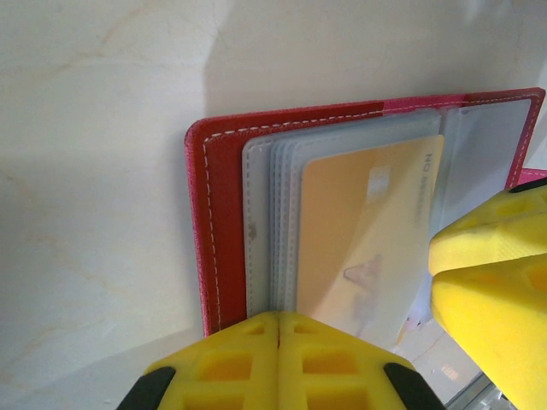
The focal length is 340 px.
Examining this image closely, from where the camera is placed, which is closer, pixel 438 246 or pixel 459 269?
pixel 459 269

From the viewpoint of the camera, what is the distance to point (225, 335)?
0.077 metres

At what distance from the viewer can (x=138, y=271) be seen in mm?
73

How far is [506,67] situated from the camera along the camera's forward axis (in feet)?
0.451

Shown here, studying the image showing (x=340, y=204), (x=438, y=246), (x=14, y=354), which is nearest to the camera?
(x=14, y=354)

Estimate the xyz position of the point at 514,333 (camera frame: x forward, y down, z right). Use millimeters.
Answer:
(75, 29, 54)

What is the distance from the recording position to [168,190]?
0.233 feet

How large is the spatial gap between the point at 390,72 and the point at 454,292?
64mm

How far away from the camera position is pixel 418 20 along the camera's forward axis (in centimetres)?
9.8

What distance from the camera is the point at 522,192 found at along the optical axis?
0.113 m

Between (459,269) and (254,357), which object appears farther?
(459,269)

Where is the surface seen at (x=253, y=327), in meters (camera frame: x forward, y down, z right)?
(0.082, 0.030, -0.005)

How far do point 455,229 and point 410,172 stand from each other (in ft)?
0.092

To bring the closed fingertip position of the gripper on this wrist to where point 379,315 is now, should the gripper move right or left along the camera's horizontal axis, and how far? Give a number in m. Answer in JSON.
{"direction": "right", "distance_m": 0.037}

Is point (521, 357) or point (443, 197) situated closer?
point (521, 357)

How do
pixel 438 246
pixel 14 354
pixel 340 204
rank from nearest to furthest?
pixel 14 354 < pixel 340 204 < pixel 438 246

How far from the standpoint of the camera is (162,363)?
0.215ft

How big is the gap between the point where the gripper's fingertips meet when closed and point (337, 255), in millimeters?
26

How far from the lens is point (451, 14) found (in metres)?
0.106

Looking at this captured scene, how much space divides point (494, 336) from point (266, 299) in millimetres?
56

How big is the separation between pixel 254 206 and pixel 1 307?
5.1cm

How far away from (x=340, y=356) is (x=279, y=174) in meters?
0.041

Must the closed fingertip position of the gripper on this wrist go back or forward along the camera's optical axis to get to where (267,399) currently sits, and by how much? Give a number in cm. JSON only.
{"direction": "back", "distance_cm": 3.9}

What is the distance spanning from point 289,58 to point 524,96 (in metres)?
0.121

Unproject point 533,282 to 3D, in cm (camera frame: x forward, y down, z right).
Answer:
(7.9, 1.9, 6.2)

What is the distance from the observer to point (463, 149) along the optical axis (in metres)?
0.127

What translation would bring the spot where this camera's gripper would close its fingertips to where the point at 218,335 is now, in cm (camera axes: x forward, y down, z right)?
(-1.7, -0.5, -1.4)
